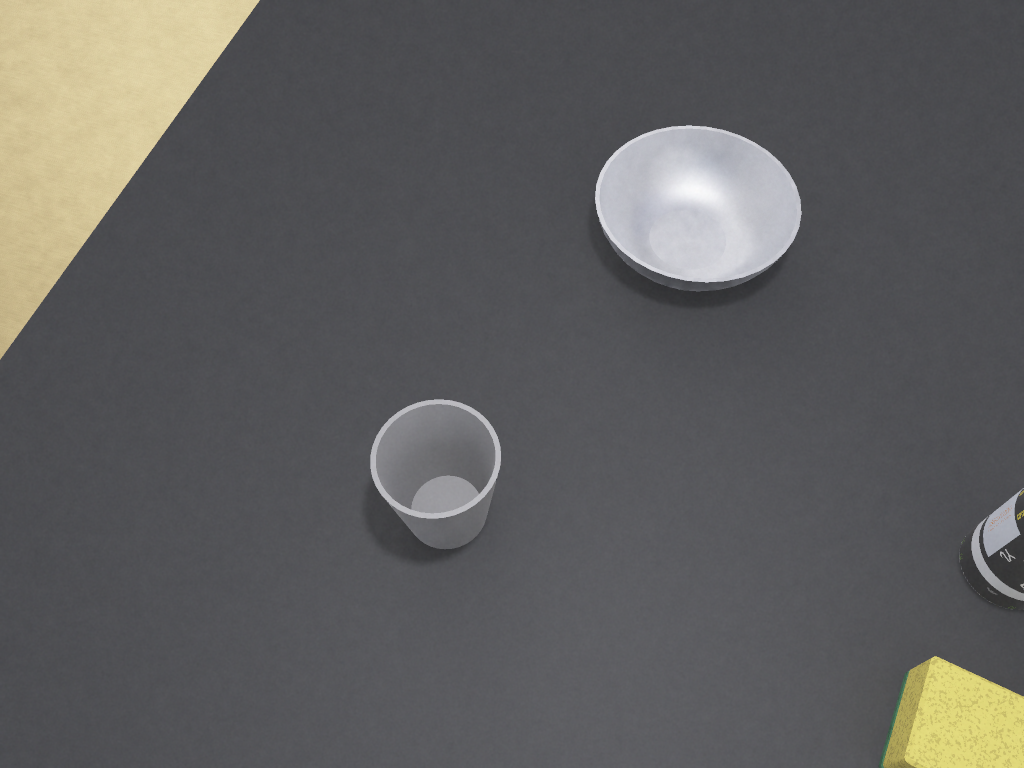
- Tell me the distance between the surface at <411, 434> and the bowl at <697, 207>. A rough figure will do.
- 30 cm.
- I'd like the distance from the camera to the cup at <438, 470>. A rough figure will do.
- 55 cm.
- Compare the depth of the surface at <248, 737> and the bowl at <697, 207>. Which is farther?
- The bowl at <697, 207>.
